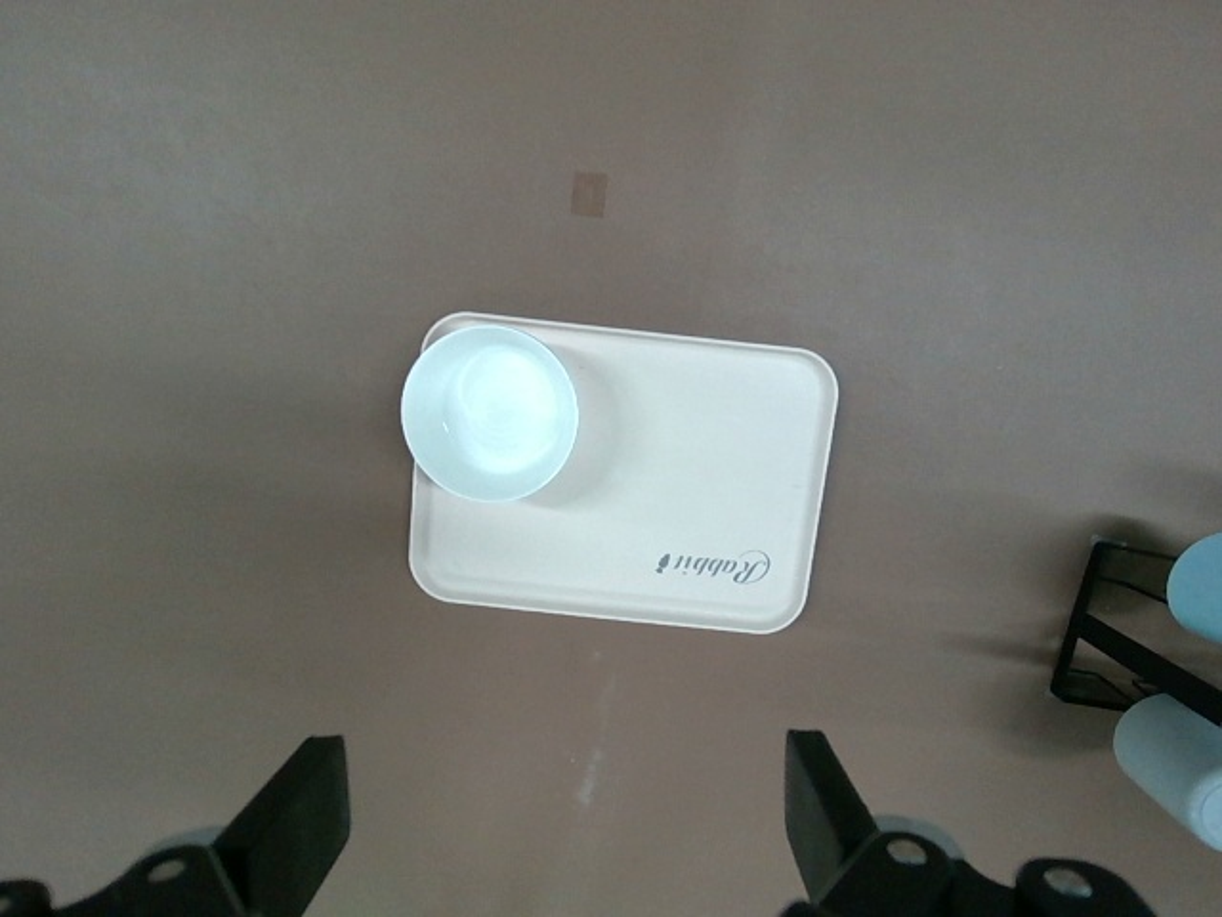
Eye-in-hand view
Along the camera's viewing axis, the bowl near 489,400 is 539 mm out.
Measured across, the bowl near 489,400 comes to 119 mm.
